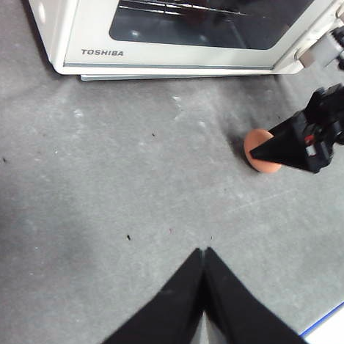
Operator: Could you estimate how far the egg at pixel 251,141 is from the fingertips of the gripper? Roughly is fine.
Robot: 12 inches
